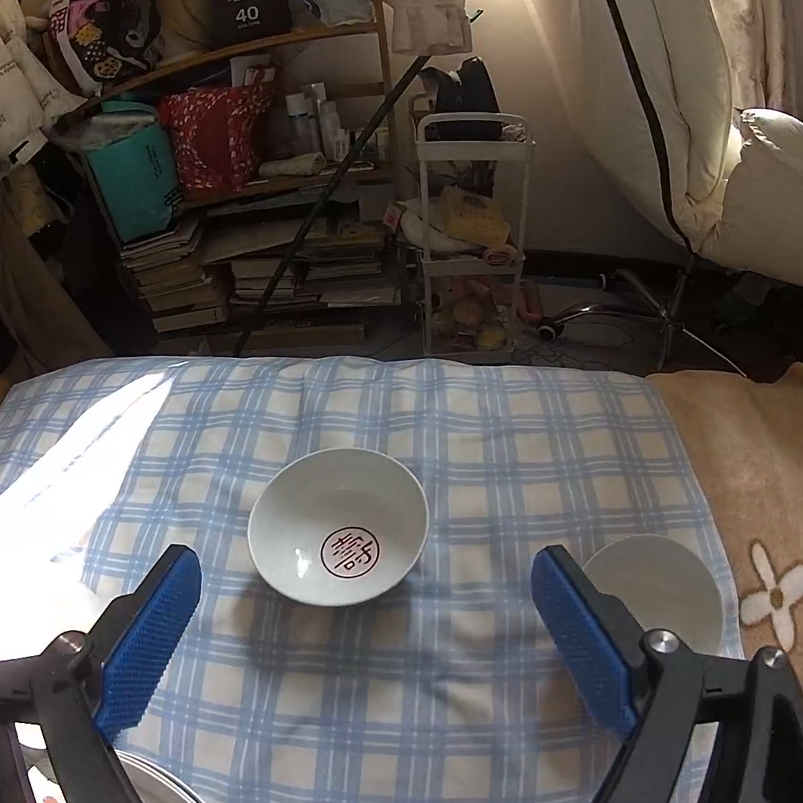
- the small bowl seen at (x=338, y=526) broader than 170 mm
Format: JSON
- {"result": false}
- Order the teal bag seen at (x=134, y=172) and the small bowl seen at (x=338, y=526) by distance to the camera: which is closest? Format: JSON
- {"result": "small bowl"}
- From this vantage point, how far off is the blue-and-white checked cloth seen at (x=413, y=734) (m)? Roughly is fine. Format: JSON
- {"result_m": 0.22}
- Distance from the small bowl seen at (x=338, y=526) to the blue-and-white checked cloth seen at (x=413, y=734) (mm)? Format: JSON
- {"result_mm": 156}
